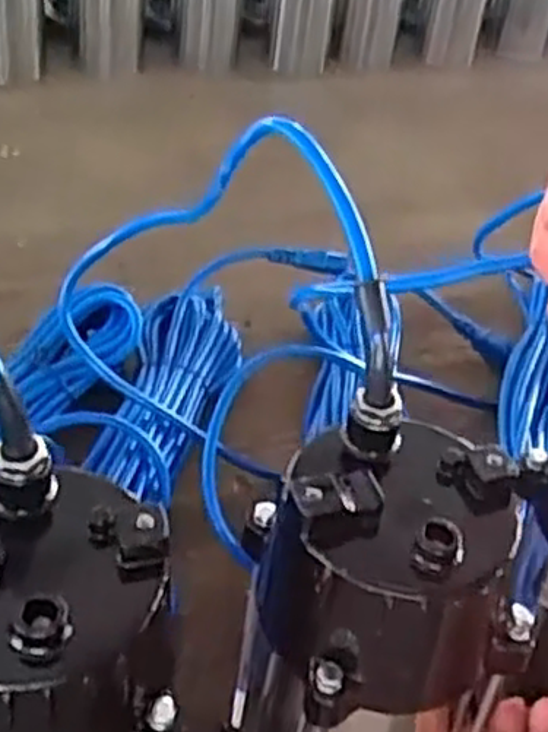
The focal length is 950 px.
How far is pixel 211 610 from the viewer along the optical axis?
0.58m

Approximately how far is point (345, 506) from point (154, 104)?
3.024ft

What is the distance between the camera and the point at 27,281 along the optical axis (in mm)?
829

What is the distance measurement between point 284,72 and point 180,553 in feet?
2.70

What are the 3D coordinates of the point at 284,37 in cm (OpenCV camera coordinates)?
(1.3, -43.8, 122.9)

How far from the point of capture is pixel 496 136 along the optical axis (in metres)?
1.29

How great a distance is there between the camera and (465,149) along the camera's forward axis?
51.45 inches

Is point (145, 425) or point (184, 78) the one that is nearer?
point (145, 425)

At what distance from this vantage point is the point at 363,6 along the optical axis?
4.120ft

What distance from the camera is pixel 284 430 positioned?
72.8cm

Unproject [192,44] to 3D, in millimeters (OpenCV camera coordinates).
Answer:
(-106, -414, 1192)

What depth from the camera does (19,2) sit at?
110.2cm

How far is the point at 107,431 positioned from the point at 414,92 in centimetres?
85.5

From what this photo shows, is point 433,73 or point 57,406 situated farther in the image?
point 433,73

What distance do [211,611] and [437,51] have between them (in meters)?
1.09

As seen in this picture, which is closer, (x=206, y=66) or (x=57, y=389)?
(x=57, y=389)

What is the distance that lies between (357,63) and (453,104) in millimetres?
154

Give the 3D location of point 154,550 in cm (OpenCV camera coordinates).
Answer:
(-3.8, 5.8, 31.3)

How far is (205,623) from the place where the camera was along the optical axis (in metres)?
0.57

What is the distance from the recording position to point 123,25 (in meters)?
1.16

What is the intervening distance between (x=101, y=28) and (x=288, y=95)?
0.873ft

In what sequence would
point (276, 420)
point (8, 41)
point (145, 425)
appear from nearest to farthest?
point (145, 425) < point (276, 420) < point (8, 41)

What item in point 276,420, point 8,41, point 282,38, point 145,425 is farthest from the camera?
point 282,38
